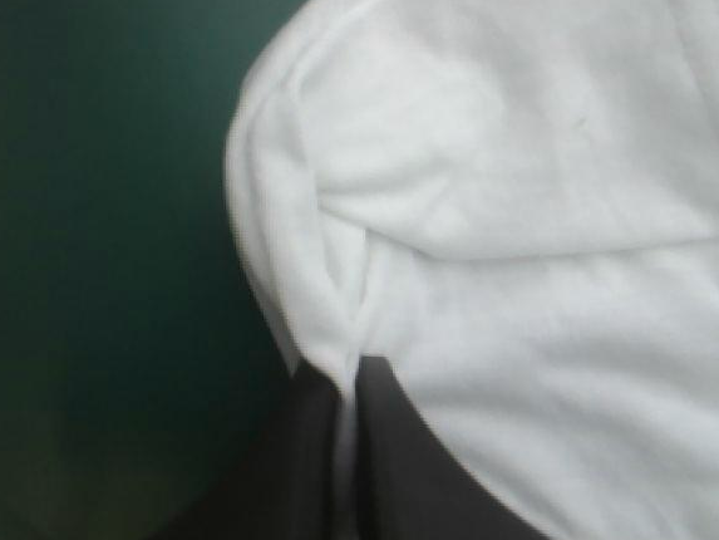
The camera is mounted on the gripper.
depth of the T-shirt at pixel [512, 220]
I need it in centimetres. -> Approximately 12.7 centimetres.
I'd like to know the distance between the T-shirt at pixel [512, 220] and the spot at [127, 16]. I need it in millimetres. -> Around 84 millimetres.
